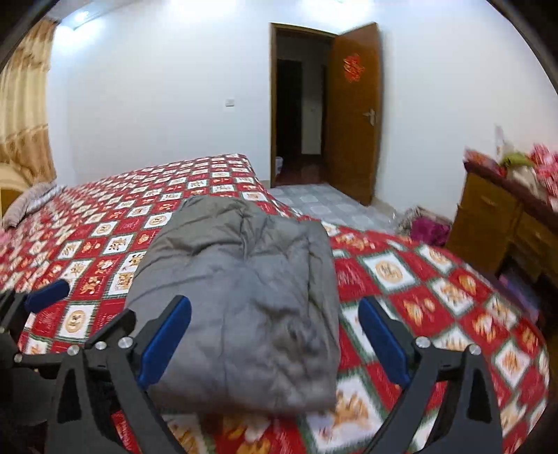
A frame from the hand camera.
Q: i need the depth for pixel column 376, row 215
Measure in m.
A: 1.967 meters
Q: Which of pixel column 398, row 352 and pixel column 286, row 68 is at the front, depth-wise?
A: Pixel column 398, row 352
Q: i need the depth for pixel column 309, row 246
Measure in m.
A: 0.305 meters
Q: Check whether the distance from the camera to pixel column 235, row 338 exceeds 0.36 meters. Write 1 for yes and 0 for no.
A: 0
